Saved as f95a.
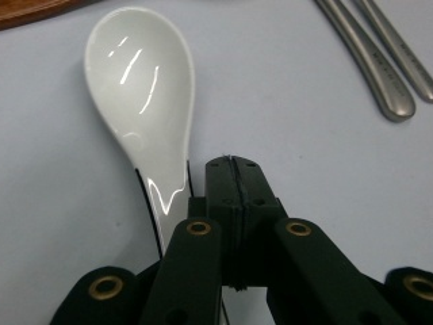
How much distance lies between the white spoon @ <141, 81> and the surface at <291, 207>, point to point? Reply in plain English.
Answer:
The 3D distance between the white spoon @ <141, 81> and the surface at <291, 207> comes to 0.076 m.
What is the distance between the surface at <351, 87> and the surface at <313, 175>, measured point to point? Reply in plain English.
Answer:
The surface at <351, 87> and the surface at <313, 175> sit about 0.060 m from each other.
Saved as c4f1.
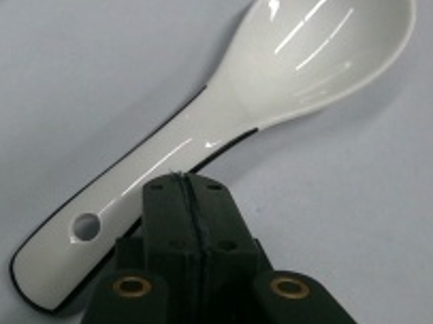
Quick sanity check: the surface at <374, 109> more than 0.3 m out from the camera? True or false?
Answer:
False.
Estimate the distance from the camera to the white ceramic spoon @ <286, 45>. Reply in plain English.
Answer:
Judging by eye, the white ceramic spoon @ <286, 45> is 0.138 m from the camera.
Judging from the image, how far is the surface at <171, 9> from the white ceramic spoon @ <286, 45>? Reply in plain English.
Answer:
The distance separating the surface at <171, 9> and the white ceramic spoon @ <286, 45> is roughly 0.041 m.
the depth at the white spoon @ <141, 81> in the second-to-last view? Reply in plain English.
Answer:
In camera coordinates, the white spoon @ <141, 81> in the second-to-last view has a depth of 0.108 m.
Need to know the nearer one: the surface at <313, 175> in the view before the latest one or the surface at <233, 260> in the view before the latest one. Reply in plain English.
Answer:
Measured from the camera, the closer of the surface at <313, 175> in the view before the latest one and the surface at <233, 260> in the view before the latest one is the surface at <233, 260> in the view before the latest one.
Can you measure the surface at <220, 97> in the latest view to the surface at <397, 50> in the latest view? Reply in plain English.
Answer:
The direct distance between the surface at <220, 97> in the latest view and the surface at <397, 50> in the latest view works out to 0.047 m.
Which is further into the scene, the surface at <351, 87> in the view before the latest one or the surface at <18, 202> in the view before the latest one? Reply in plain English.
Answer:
Of the surface at <351, 87> in the view before the latest one and the surface at <18, 202> in the view before the latest one, the one sitting further away is the surface at <351, 87> in the view before the latest one.
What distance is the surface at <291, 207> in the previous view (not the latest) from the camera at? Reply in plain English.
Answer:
The surface at <291, 207> in the previous view (not the latest) sits 0.120 m from the camera.
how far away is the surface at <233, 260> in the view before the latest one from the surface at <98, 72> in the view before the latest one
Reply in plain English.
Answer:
The segment joining the surface at <98, 72> in the view before the latest one and the surface at <233, 260> in the view before the latest one has a length of 0.087 m.
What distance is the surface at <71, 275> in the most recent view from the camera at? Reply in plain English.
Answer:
The depth of the surface at <71, 275> in the most recent view is 0.104 m.
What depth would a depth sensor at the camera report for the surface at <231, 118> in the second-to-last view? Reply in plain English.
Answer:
The surface at <231, 118> in the second-to-last view is at a depth of 0.133 m.
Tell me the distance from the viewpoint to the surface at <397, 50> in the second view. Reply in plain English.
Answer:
The camera's distance to the surface at <397, 50> in the second view comes out to 0.132 m.
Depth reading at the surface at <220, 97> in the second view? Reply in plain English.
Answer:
Along the camera's viewing axis, the surface at <220, 97> in the second view is 0.135 m out.
